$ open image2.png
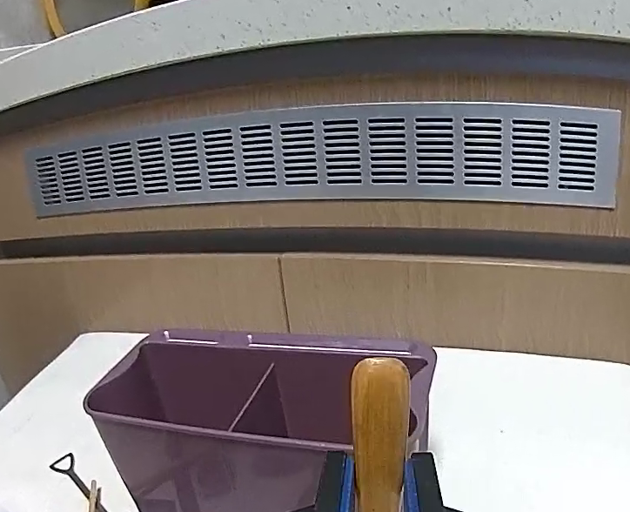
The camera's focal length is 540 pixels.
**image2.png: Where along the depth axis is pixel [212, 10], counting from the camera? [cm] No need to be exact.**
40 centimeters

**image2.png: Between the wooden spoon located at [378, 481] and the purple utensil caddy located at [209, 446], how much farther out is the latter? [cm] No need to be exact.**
14 centimeters

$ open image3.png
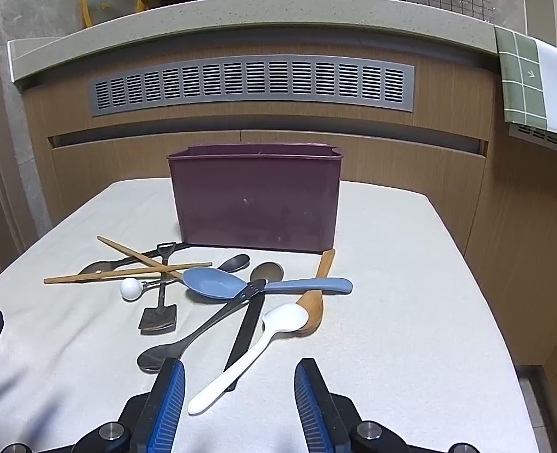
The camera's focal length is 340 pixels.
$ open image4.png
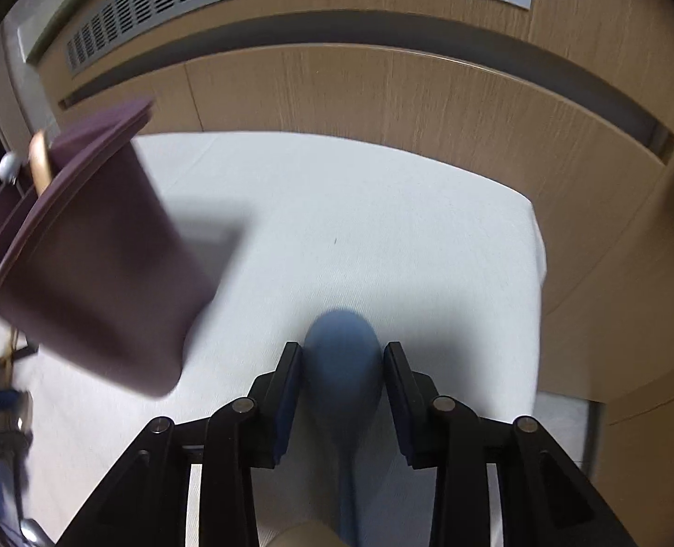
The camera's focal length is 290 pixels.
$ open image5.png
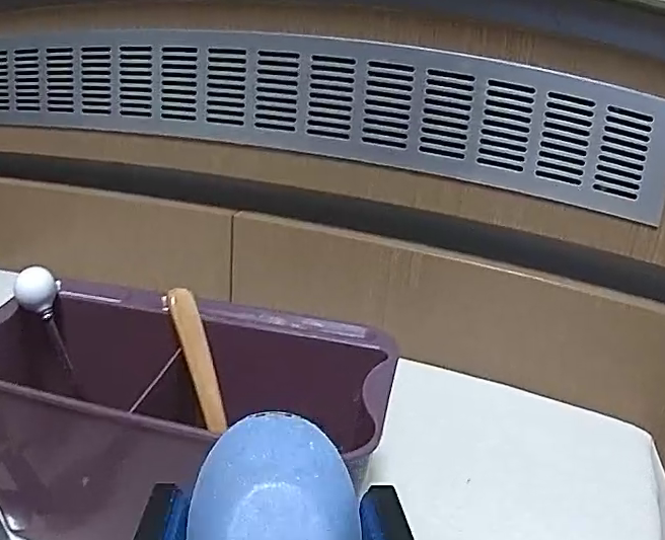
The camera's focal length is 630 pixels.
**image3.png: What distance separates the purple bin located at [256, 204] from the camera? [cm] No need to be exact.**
36 centimeters

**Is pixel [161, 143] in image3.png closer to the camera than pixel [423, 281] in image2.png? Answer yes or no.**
no

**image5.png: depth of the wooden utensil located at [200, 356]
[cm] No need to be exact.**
26 centimeters

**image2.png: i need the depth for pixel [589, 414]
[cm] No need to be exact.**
36 centimeters

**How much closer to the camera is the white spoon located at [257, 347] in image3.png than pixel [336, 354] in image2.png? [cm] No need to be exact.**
6 centimeters

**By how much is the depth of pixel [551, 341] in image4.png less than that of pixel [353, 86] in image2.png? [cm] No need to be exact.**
11 centimeters

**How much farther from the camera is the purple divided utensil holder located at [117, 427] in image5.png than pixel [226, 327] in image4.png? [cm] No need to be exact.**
8 centimeters

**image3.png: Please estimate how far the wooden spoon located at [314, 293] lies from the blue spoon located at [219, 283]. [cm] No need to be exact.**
9 centimeters

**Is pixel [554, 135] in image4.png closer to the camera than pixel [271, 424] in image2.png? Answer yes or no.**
yes

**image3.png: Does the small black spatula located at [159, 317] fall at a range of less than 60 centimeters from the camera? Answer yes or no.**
yes

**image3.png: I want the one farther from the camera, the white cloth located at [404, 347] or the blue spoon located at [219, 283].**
the blue spoon

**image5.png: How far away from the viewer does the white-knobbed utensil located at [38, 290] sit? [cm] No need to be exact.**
27 centimeters

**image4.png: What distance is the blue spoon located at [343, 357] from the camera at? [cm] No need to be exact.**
11 centimeters

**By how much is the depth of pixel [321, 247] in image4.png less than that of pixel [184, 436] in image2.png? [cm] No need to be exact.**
10 centimeters

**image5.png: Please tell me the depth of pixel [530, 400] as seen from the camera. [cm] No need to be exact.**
42 centimeters

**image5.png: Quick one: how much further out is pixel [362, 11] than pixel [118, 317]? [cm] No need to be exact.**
8 centimeters

